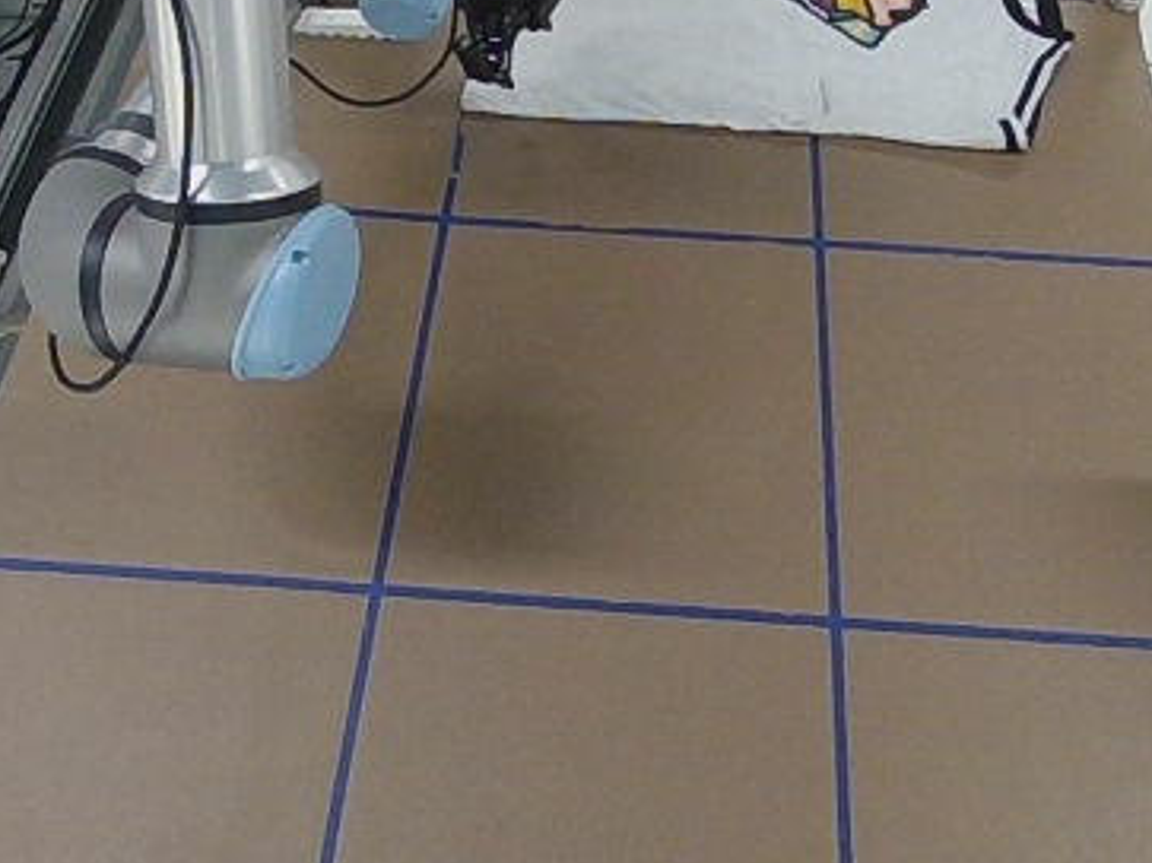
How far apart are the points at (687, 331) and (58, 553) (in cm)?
61.2
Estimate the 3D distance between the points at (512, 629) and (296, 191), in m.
0.46
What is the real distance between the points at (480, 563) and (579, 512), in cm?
9.8
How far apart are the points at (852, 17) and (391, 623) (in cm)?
88.9
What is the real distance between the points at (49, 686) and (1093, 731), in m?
0.86
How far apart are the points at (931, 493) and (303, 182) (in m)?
0.65
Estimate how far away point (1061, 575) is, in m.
1.03
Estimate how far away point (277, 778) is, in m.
0.93
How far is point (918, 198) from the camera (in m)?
1.27
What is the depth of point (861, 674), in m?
0.98
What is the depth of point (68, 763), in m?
0.94
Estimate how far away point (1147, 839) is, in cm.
90.9
